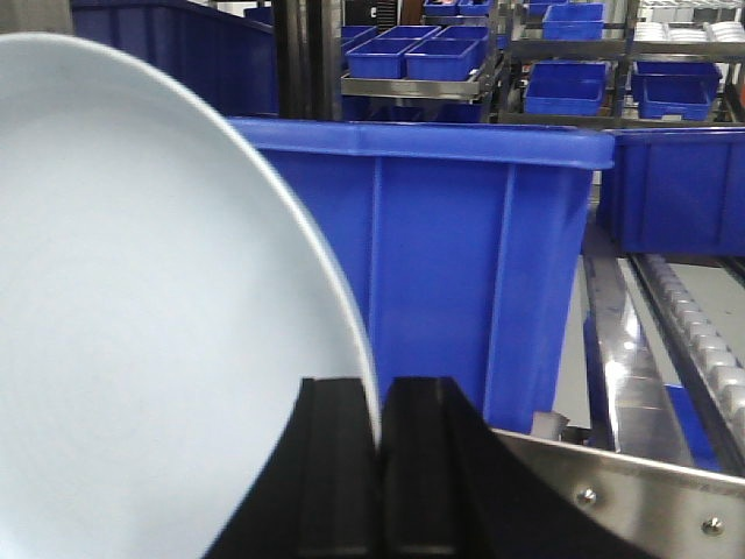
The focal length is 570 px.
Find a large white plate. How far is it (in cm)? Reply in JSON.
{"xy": [175, 294], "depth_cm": 18.2}
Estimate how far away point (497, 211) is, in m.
0.293
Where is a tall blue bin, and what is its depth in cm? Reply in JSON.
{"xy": [673, 191], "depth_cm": 80.7}
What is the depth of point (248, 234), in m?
0.162
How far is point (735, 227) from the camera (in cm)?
79.6
